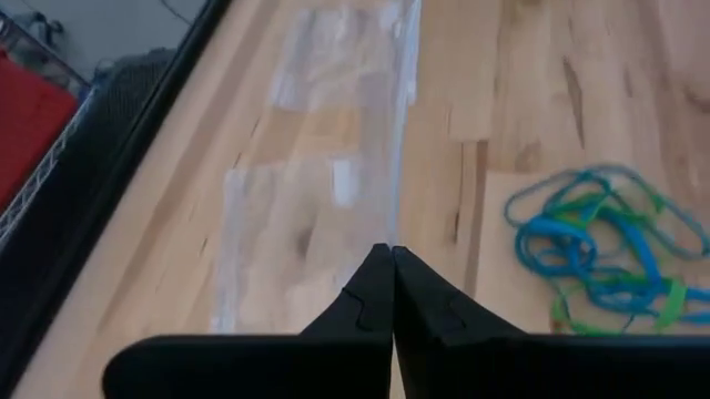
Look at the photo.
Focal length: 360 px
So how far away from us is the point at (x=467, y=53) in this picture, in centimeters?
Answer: Roughly 34.8 cm.
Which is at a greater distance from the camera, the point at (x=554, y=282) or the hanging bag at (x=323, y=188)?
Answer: The hanging bag at (x=323, y=188) is further.
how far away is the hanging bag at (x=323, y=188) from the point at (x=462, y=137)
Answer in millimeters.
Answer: Approximately 127 mm.
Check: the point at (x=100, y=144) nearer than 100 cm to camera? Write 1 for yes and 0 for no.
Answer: 1
